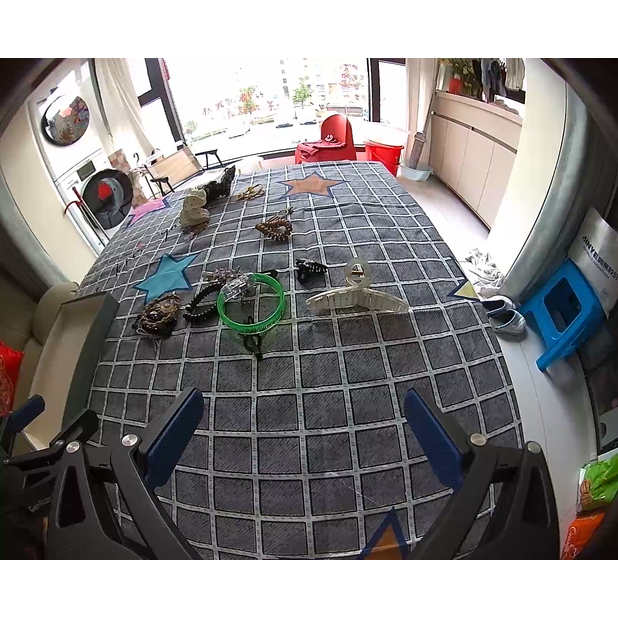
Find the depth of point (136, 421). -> 0.205 m
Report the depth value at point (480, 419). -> 0.168 m
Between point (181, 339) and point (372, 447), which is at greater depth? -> Point (181, 339)
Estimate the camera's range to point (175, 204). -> 0.508 m
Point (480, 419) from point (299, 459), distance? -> 0.176 m
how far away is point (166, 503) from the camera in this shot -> 0.153 m
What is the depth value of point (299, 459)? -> 0.178 m
